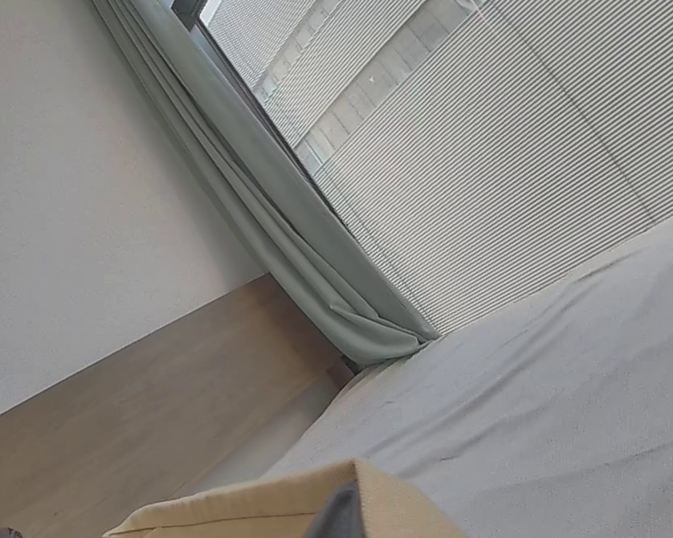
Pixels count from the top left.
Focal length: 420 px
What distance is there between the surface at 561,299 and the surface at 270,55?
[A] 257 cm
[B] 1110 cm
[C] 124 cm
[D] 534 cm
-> [C] 124 cm
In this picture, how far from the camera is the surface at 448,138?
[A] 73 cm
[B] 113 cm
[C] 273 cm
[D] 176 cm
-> [B] 113 cm
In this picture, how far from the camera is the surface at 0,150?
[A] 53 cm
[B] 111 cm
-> [B] 111 cm
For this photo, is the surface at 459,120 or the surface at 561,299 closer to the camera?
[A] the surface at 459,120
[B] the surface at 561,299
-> [B] the surface at 561,299
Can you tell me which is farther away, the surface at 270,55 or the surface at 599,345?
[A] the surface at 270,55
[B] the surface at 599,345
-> [A] the surface at 270,55
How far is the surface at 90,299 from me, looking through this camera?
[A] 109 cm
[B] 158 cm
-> [A] 109 cm
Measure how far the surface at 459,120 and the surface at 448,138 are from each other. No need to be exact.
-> 6 cm
